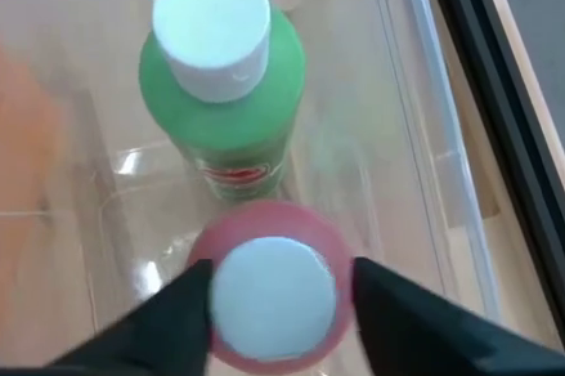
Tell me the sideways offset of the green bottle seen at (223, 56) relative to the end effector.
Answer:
Left 17 millimeters.
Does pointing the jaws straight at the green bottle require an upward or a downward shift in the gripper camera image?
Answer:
Up.
